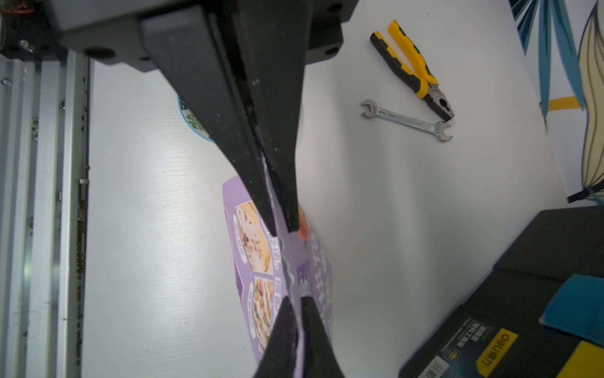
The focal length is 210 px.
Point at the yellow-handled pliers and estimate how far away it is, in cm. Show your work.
Location: (420, 80)
Edges: (403, 82), (426, 65)
Apparent span = √((426 - 403)² + (82 - 65)²) = 29 px
Real span ≈ 4.2 cm
Distance = focal length · real span / apparent span = 210 · 4.2 / 29 = 30.4 cm
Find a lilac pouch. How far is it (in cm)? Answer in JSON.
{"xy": [269, 260], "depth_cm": 12.2}
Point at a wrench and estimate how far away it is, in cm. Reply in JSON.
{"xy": [435, 129], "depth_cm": 33.4}
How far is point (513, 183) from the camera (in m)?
0.339
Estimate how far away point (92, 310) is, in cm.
25.2
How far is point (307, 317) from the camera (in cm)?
7.8
